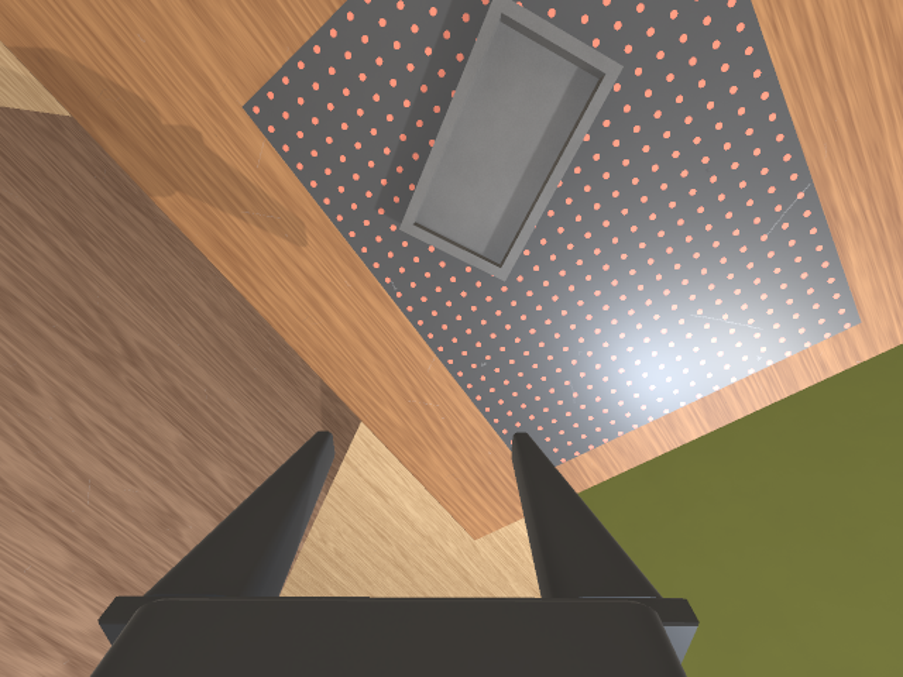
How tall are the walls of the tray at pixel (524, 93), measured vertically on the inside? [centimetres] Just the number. 1.2
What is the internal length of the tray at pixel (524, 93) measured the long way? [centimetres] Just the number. 10.9
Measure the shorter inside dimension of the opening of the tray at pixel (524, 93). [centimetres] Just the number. 5.9
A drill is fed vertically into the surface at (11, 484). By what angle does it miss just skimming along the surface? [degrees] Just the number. 0
